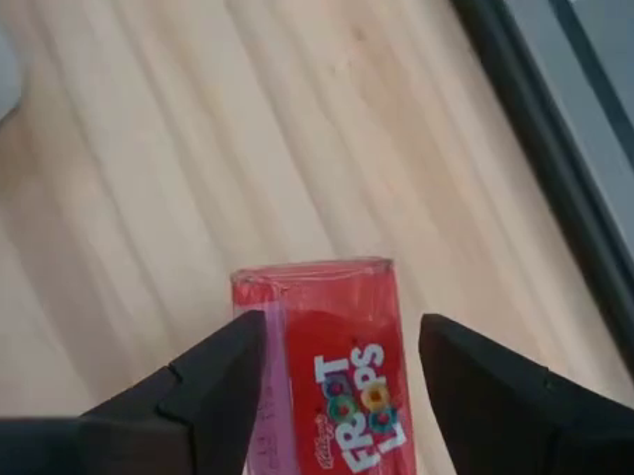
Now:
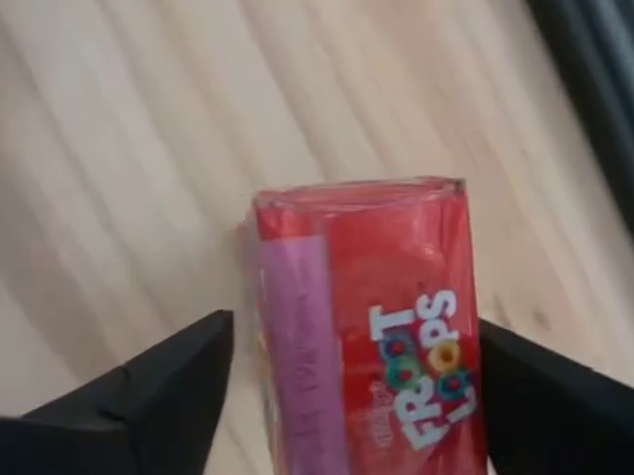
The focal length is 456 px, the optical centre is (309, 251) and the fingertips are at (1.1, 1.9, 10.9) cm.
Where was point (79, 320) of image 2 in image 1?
[109, 355]
